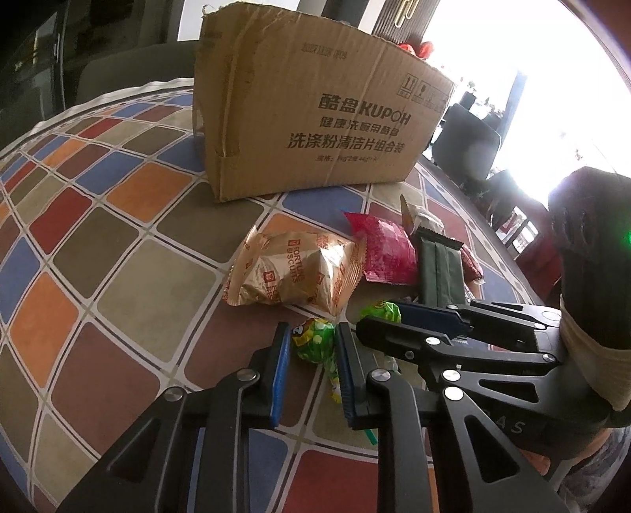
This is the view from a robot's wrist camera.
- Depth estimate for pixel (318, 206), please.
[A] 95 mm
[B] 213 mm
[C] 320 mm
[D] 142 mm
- B
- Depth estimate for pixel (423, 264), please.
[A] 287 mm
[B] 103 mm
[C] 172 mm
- C
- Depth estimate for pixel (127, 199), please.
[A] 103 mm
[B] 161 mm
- B
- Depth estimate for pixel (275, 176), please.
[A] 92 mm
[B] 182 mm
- B
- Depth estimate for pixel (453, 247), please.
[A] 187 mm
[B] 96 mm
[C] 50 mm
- A
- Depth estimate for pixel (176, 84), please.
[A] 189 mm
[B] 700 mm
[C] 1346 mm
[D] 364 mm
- D
